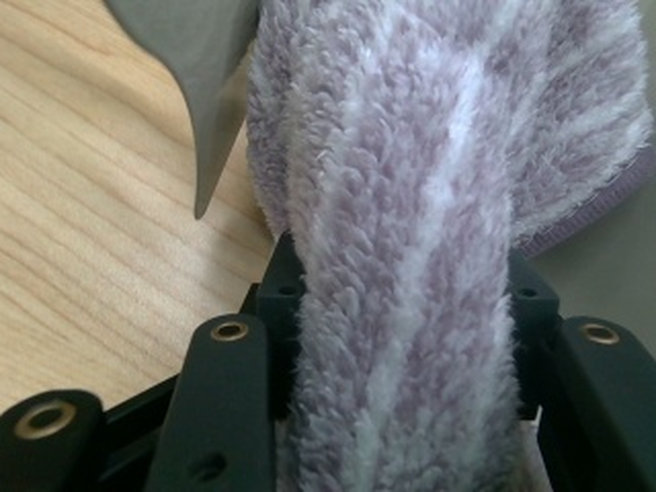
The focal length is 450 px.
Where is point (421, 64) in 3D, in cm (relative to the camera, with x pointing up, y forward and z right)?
(2.9, 7.1, 1.5)

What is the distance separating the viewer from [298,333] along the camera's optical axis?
0.248 ft

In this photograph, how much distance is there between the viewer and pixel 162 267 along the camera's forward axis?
124mm

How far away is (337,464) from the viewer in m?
0.06

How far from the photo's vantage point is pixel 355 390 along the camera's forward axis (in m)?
0.07

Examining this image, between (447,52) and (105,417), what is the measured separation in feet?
0.25

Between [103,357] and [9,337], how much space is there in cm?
2.1

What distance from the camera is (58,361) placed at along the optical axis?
0.11m

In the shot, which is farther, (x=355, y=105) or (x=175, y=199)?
(x=175, y=199)

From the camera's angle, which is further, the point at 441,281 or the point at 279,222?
the point at 279,222

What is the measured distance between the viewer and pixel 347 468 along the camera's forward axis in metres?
0.06

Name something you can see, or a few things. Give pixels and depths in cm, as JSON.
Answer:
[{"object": "towel", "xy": [400, 206], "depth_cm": 6.7}]

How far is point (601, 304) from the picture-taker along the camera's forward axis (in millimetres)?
151

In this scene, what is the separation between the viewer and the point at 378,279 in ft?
0.22

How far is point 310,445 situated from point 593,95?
0.09 meters

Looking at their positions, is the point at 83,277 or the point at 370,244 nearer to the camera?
the point at 370,244

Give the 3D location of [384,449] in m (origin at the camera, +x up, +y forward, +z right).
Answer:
(-0.029, 0.063, 0.008)

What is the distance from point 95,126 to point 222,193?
0.04 metres
